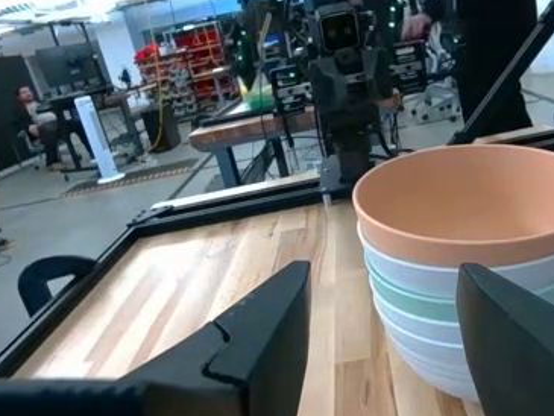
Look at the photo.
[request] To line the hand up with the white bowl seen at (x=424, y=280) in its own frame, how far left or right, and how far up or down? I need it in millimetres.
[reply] right by 30 mm / down by 75 mm
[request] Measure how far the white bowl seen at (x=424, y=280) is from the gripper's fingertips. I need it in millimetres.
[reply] 160 mm
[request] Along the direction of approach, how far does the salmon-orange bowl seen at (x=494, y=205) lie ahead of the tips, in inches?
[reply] 9 in
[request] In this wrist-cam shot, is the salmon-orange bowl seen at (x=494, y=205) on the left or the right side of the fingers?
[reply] right
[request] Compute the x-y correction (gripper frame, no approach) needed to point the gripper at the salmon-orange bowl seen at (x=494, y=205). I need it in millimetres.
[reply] right by 95 mm / down by 70 mm
